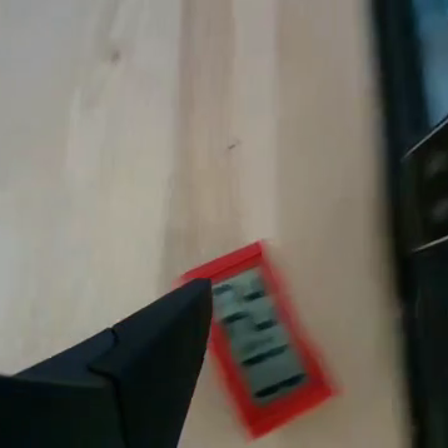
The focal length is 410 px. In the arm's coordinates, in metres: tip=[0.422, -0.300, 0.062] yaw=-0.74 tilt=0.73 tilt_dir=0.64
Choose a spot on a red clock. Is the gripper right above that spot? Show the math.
Red clock: pixel (262, 348)
Spot straight below the gripper: (284, 319)
Offset right in the picture ≈ -0.008 m
Offset up in the picture ≈ -0.010 m
Picture right, in the arm's axes = (cos(yaw), sin(yaw)) = (cos(-0.74), sin(-0.74)) = (0.738, -0.674)
Picture up, in the arm's axes = (-sin(yaw), cos(yaw)) = (0.674, 0.738)
Move = offset right · picture right + offset up · picture up = -0.008 · (0.738, -0.674) + (-0.010) · (0.674, 0.738) = (-0.013, -0.002) m
Goal = tip + move = (0.422, -0.300) + (-0.013, -0.002) = (0.409, -0.302) m
Distance to move = √((-0.013)² + (-0.002)²) = 0.013 m
Lined up (within 0.02 m)? 0.013 < 0.02, so yes
